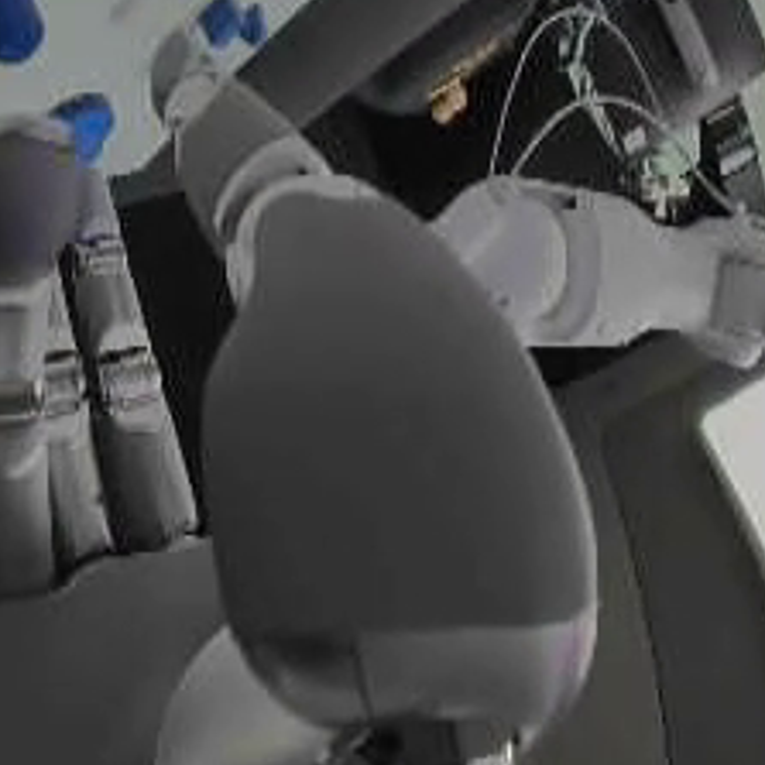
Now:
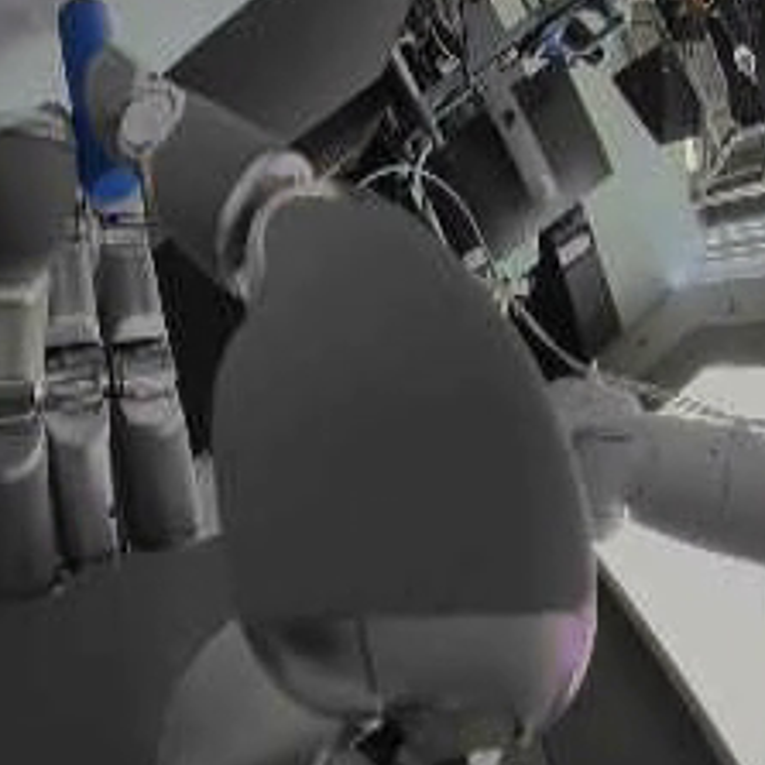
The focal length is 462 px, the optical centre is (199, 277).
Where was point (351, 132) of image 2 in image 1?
[511, 3]
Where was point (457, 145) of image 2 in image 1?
[621, 19]
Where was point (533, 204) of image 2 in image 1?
[695, 89]
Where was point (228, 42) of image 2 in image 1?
out of view
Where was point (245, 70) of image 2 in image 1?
out of view
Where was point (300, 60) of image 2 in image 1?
out of view
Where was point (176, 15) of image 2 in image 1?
out of view
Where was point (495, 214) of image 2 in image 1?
[656, 94]
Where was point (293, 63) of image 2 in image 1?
out of view
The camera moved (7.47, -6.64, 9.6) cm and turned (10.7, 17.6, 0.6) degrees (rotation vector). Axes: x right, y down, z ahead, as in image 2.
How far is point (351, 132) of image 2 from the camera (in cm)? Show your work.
In image 1: (511, 3)
Lens distortion: too large to triangulate
Depth ~ 133.0 cm
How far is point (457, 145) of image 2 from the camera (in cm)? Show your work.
In image 1: (621, 19)
Lens distortion: too large to triangulate
Depth ~ 115.3 cm
